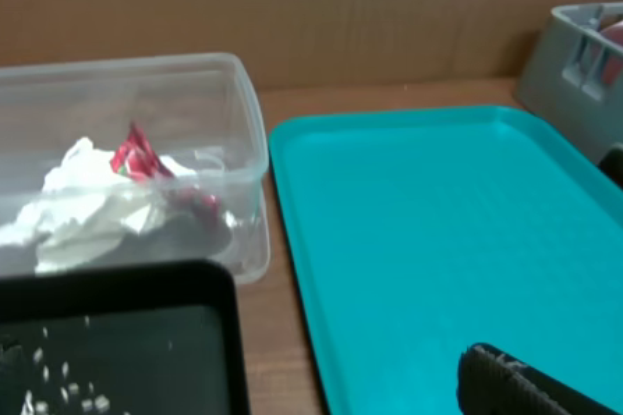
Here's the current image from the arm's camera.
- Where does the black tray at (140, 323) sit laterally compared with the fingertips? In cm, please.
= 7 left
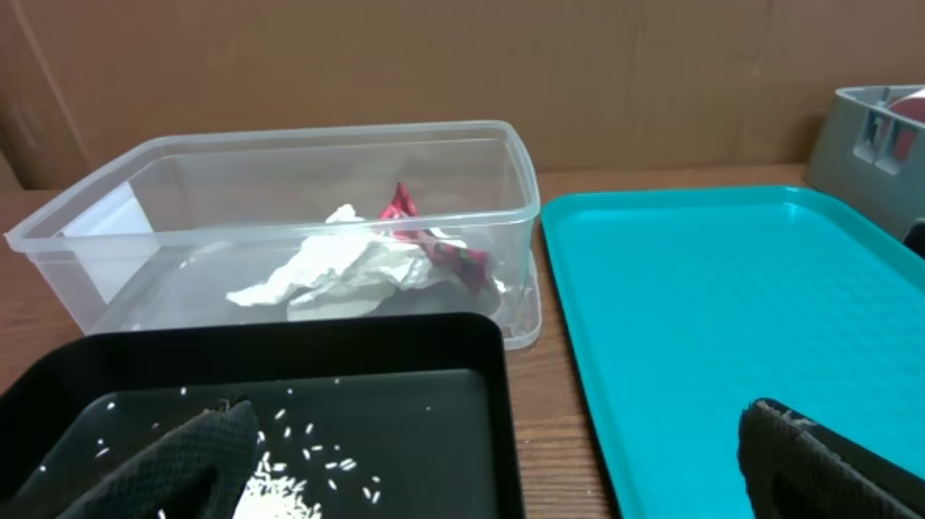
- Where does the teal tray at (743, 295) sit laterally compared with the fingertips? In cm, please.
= 19 right
